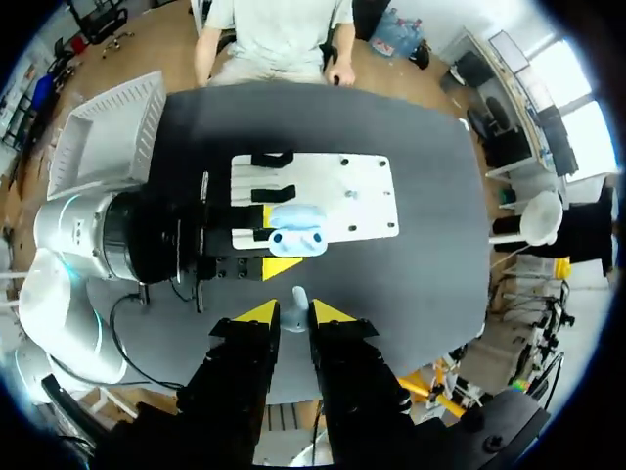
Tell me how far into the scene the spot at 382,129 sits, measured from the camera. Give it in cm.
Looks like 39.0cm.
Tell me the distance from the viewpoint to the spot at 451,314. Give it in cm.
It's 38.2cm away.
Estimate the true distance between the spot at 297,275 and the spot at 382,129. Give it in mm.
Roughly 349mm.
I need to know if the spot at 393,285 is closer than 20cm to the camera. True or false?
False.
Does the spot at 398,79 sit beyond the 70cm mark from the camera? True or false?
True.
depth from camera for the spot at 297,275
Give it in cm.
Maybe 33.8cm.
